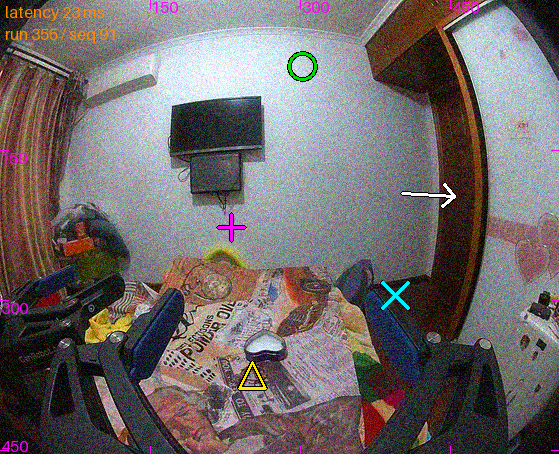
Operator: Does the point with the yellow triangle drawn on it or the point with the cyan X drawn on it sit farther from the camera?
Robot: the point with the cyan X drawn on it
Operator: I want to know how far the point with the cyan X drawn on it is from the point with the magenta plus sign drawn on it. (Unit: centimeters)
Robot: 162 cm
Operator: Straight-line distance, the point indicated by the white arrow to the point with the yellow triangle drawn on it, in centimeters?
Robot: 209 cm
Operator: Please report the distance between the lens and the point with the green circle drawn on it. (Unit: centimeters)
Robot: 146 cm
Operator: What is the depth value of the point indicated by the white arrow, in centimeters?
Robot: 143 cm
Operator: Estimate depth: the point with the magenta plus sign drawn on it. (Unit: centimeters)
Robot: 168 cm
